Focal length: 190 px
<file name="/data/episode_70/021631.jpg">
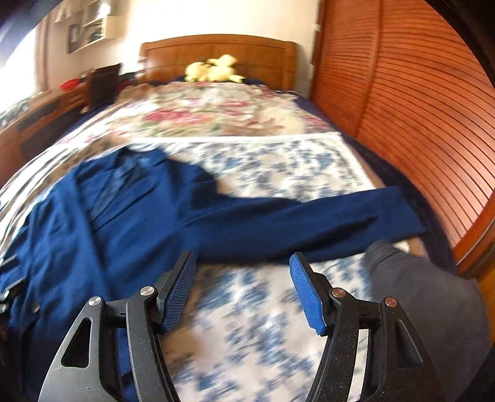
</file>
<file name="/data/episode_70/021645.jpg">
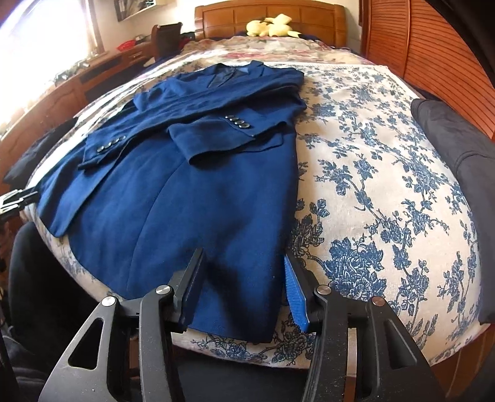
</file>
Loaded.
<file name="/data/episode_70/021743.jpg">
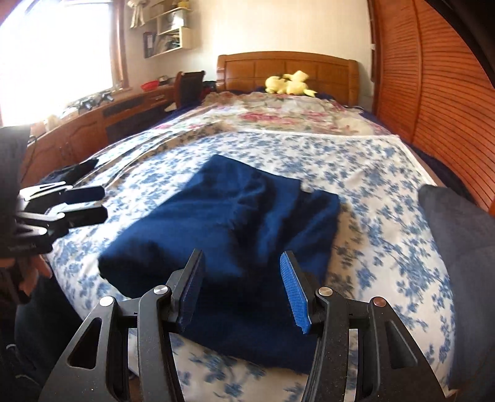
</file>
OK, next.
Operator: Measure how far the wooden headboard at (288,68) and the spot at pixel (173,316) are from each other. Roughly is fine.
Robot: 2.02 m
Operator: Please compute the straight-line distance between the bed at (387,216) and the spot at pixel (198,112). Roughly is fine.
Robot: 1.27 m
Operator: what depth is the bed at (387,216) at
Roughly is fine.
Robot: 0.30 m
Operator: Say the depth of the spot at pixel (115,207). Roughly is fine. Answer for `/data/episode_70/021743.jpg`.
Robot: 0.37 m
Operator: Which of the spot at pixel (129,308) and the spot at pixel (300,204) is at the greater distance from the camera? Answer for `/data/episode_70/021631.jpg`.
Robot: The spot at pixel (300,204)
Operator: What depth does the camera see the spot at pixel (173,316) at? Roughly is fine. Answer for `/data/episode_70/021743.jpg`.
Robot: 0.06 m
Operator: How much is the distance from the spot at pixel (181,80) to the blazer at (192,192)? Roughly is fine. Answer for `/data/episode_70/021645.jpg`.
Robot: 0.47 m
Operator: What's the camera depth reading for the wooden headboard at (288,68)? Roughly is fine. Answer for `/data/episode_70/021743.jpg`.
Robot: 1.47 m
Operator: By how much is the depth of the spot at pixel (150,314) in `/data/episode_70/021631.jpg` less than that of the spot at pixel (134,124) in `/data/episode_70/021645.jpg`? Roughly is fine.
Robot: 0.24 m
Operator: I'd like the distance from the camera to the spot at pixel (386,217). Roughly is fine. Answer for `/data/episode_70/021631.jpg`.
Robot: 0.27 m
